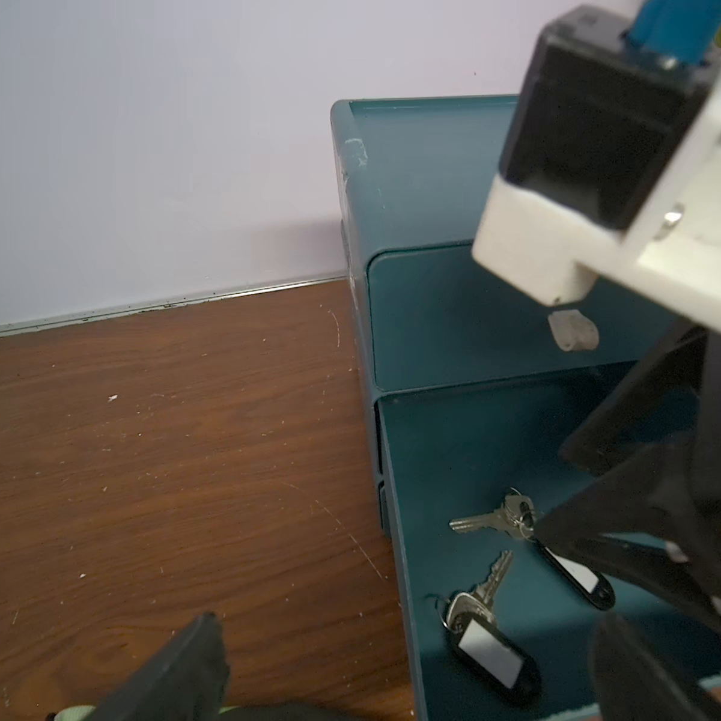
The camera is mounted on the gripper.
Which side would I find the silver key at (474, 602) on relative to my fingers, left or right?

I'm going with right.

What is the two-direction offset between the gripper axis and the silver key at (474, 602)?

Move 37 mm to the right and 103 mm down.

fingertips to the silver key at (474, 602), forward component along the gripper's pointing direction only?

83 mm in the pointing direction.

